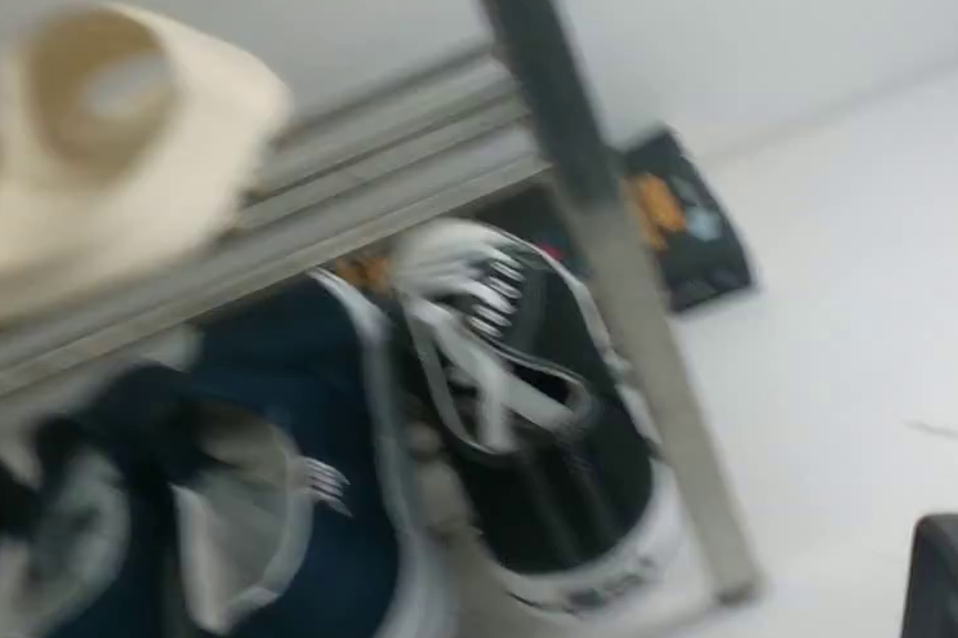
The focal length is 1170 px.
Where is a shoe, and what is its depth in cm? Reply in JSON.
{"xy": [515, 365], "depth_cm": 39.4}
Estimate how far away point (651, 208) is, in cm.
71.6
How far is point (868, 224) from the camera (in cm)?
68.6
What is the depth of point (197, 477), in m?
0.428
